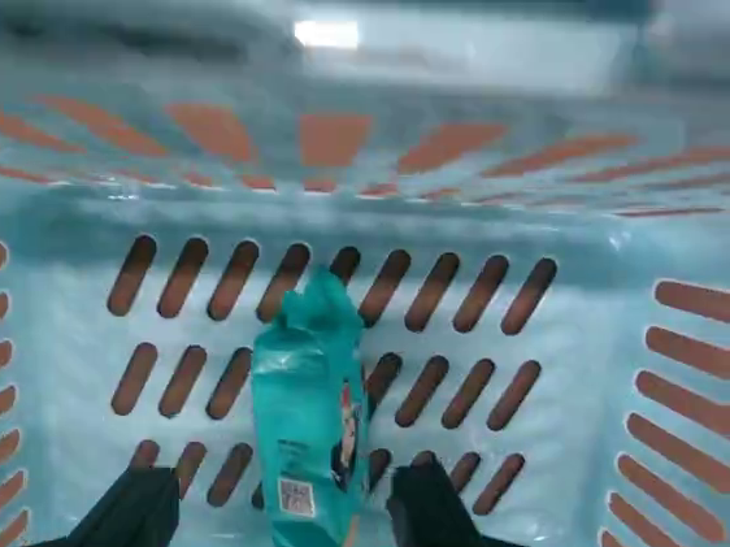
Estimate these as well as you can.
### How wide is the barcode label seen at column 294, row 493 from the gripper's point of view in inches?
0.5 inches

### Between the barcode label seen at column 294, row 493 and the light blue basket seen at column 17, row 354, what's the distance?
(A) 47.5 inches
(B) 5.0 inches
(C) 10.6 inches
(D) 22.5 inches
B

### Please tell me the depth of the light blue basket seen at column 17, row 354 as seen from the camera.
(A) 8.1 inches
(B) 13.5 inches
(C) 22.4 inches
A

